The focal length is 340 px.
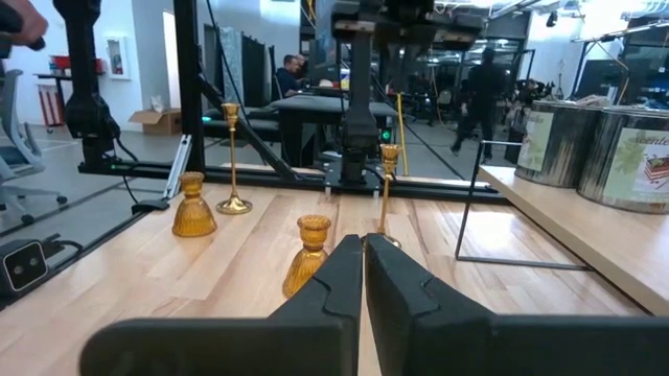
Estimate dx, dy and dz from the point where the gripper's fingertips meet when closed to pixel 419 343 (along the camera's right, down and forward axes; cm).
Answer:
(0.5, 0.8, -5.1)

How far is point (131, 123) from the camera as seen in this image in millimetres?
5002

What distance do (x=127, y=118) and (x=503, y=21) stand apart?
581.5 centimetres

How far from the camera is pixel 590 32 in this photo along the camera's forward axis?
4400mm

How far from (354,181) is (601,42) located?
528.0 cm

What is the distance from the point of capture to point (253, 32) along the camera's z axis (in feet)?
17.198

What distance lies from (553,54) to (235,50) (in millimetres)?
4539

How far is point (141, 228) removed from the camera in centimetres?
54.6

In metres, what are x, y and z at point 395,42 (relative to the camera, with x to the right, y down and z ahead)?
(0.078, -0.180, 0.411)

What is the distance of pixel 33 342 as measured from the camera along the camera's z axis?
311mm

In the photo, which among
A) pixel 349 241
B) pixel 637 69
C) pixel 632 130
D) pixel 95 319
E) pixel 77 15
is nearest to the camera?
pixel 349 241

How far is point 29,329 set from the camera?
0.326 meters

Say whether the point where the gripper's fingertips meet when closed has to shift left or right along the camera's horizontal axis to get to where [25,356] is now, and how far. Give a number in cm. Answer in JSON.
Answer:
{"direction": "left", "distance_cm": 27.9}

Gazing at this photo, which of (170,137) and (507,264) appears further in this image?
(170,137)

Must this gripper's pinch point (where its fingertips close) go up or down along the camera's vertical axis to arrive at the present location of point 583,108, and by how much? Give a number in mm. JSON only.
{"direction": "up", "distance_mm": 106}

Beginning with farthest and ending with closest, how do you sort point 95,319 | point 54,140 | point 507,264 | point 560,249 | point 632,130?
point 54,140, point 560,249, point 507,264, point 95,319, point 632,130

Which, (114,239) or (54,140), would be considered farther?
(54,140)

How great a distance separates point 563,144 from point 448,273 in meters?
0.215

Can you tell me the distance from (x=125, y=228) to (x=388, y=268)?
58.0 centimetres

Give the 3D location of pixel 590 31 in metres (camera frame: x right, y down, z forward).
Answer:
(3.390, -2.078, 4.400)

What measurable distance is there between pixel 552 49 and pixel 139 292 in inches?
229.55

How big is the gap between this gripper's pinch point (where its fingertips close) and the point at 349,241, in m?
0.015

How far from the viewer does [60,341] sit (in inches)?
12.38

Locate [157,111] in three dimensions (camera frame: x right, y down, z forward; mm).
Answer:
(-2694, -1220, 5205)

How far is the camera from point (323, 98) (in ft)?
4.557

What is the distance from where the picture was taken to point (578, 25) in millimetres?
4492

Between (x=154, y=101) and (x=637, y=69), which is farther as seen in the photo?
(x=154, y=101)
